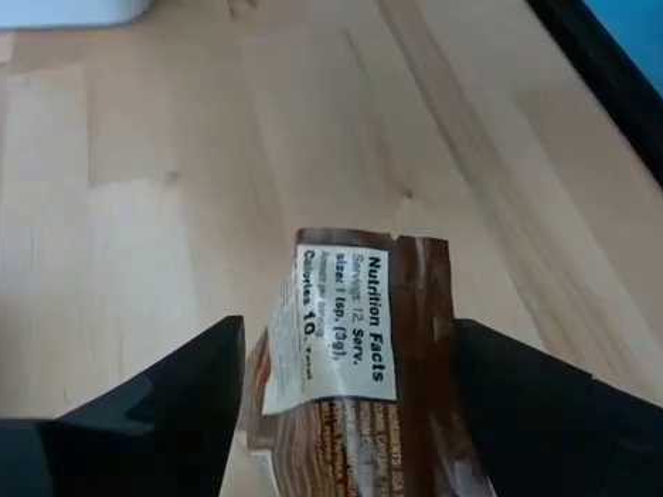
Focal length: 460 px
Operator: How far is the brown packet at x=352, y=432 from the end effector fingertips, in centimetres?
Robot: about 2.4 cm
